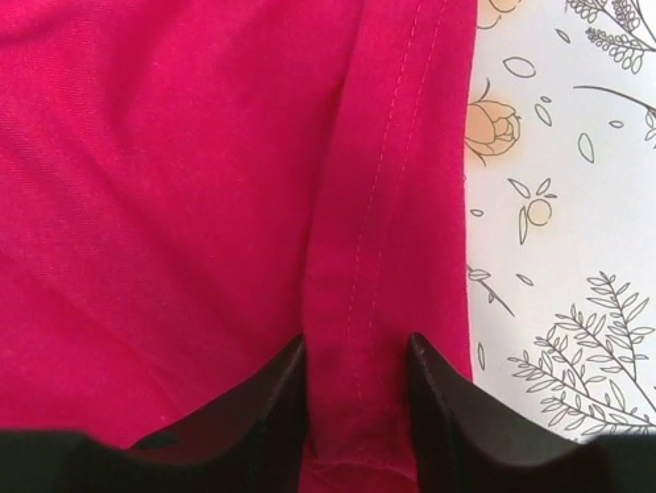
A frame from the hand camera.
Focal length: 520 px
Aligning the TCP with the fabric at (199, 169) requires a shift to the left.
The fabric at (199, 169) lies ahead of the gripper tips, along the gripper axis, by 2.9 centimetres.
